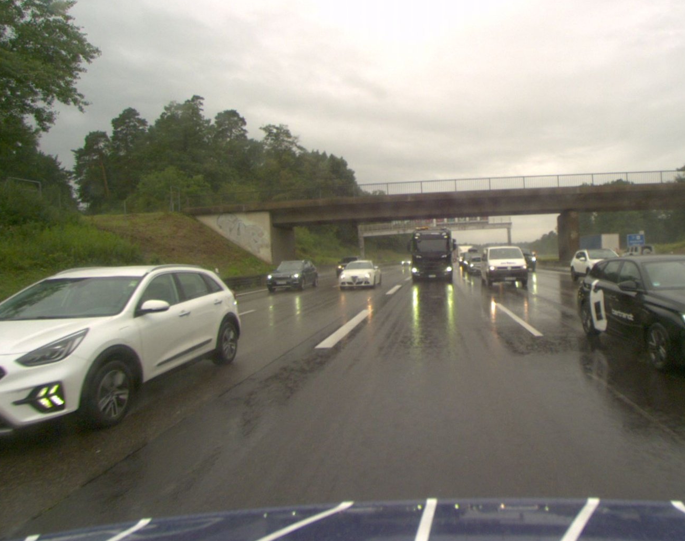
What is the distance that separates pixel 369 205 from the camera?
38.0 m

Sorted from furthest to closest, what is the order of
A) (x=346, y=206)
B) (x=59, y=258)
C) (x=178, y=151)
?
(x=178, y=151), (x=346, y=206), (x=59, y=258)

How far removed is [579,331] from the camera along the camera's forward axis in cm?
829

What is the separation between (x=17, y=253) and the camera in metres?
19.1

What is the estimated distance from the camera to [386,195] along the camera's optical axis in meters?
37.1

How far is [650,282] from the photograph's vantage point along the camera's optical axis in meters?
7.84

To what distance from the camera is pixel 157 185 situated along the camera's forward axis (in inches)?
2308

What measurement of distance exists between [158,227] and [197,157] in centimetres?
4358

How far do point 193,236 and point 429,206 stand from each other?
1737 cm

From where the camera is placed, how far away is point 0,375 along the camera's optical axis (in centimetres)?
462

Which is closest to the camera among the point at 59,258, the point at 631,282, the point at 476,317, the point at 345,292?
the point at 631,282

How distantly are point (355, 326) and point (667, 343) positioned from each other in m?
7.54

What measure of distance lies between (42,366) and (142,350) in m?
1.08

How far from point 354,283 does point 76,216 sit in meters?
13.1

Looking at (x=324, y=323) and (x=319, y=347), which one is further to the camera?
(x=324, y=323)

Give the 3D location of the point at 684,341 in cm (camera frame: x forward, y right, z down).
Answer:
(489, 396, 83)

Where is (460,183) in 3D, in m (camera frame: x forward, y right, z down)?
(35.66, 9.33, -6.69)

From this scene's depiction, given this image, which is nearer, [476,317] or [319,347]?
[319,347]

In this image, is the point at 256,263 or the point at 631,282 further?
the point at 256,263

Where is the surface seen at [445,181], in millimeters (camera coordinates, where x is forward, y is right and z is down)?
(36616, 8355, -7006)

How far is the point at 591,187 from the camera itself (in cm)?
3339

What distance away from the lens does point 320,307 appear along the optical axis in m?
16.9

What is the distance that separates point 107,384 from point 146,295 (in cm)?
135
